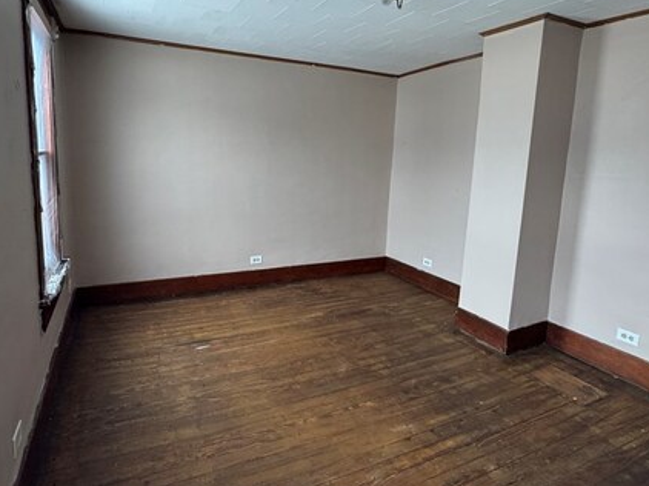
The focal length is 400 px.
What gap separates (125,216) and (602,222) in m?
3.74

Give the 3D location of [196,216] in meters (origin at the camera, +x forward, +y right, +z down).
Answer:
(3.79, -1.25, -0.27)

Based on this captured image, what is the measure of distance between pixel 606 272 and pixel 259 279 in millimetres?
2945

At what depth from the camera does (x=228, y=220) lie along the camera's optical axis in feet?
13.0

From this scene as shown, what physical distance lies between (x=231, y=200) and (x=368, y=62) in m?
1.95

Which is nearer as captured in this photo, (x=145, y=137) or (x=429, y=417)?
(x=429, y=417)

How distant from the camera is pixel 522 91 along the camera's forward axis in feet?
9.22

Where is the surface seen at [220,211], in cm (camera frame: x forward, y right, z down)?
(390, -104, -32)

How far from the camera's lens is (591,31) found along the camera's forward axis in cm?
279

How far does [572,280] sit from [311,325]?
6.54 ft

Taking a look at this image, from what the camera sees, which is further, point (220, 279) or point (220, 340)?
point (220, 279)

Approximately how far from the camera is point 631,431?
2.39m

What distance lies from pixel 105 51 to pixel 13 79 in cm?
187

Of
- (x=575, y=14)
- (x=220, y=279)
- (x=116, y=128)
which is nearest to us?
(x=575, y=14)

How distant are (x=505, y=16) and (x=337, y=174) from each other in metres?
2.25

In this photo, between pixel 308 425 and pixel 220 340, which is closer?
pixel 308 425

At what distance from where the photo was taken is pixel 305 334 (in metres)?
3.24

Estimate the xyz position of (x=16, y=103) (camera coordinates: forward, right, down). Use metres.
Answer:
(1.62, -1.34, -0.61)

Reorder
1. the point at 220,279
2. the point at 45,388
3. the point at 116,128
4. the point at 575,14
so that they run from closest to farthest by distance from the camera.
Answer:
the point at 45,388, the point at 575,14, the point at 116,128, the point at 220,279

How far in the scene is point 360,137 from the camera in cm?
451

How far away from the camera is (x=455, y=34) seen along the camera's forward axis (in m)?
3.02

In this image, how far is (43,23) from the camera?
223 cm

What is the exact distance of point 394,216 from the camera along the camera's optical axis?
15.9ft
